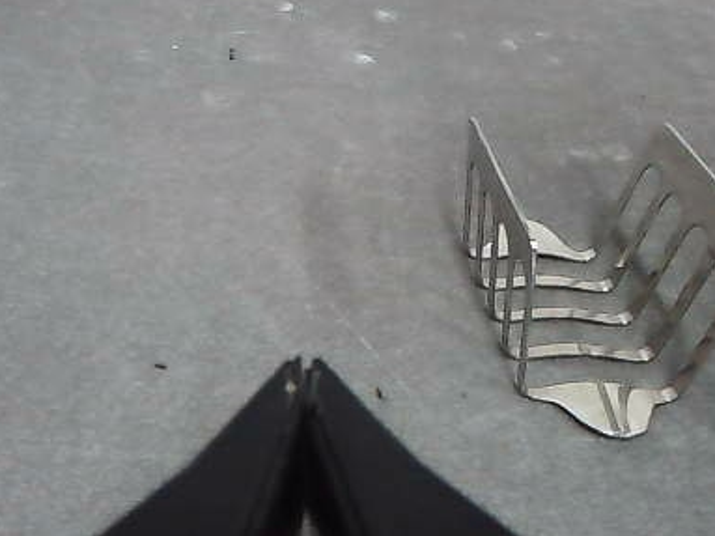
Q: Quick one: depth of the surface at 542,150? (Unit: cm) Answer in a sentence.
A: Seen from the camera, the surface at 542,150 lies at a depth of 42.4 cm.
Q: depth from camera for the rack near 607,281
(Unit: cm) Answer in a sentence.
A: The rack near 607,281 sits 34.4 cm from the camera.
Q: what is distance between the surface at 585,88 and the rack near 607,281
(Unit: cm) Answer in a sentence.
A: From the surface at 585,88 to the rack near 607,281 it is 18.2 cm.
Q: Which is the more faraway one, the surface at 665,421 or the surface at 585,88? Answer in a sentence.
A: From the camera's viewpoint, the farther of the surface at 665,421 and the surface at 585,88 is the surface at 585,88.
